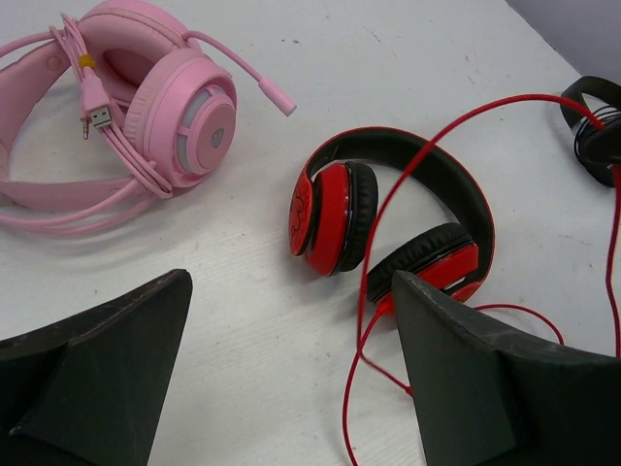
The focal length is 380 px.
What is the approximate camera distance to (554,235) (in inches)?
15.40

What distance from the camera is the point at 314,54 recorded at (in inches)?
17.97

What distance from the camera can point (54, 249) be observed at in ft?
0.962

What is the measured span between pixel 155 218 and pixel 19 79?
0.501ft

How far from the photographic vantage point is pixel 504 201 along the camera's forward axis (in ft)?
1.313

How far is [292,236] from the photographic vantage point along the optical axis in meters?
0.292

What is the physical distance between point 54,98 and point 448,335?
1.346 ft

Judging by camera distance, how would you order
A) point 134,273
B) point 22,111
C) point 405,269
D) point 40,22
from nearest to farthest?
1. point 405,269
2. point 134,273
3. point 22,111
4. point 40,22

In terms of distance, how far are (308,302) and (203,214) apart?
118 mm

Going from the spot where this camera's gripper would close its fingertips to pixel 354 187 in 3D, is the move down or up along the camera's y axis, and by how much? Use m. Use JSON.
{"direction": "up", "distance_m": 0.051}

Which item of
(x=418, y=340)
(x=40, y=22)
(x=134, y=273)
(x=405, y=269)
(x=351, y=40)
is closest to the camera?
(x=418, y=340)

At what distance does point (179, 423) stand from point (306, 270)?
147 mm

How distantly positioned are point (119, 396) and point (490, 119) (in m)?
0.490

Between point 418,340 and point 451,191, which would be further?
point 451,191

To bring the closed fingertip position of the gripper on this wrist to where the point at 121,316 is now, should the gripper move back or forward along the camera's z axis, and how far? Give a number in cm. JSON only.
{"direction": "back", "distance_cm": 5.3}

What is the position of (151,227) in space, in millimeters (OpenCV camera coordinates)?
(-126, -8, 316)

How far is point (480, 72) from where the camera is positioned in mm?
501

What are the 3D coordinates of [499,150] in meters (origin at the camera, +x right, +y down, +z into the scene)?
(0.226, -0.099, 0.436)

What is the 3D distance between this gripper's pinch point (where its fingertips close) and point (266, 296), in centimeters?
16.2

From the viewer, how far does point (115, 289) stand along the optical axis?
11.33 inches

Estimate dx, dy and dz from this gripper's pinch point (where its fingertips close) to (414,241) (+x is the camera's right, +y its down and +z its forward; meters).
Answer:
(0.081, -0.014, 0.110)

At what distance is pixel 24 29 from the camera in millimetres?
391

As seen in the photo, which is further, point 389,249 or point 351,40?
point 351,40

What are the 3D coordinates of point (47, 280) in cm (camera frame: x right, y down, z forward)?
(-19.1, 3.2, 28.2)

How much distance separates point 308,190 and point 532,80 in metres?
0.431

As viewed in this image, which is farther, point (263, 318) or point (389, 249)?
point (389, 249)

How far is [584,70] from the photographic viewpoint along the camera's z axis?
58.9cm
